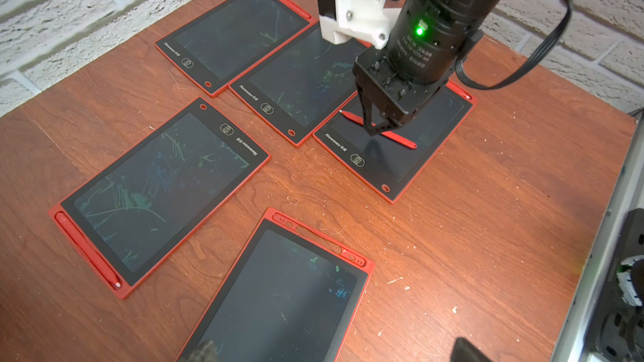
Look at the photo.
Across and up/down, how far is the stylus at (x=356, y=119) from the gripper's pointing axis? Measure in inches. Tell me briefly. Go 1.1 in to the right and 1.7 in up.
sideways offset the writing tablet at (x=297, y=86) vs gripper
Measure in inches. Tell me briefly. Close to 2.3 in to the left.
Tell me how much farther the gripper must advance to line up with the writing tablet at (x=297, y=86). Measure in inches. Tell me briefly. Roughly 12.8 in ahead of the tips.
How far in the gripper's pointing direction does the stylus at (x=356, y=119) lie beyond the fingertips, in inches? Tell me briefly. That'd be 11.3 in.
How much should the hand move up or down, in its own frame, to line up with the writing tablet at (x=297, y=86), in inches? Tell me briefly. About 3.2 in up.
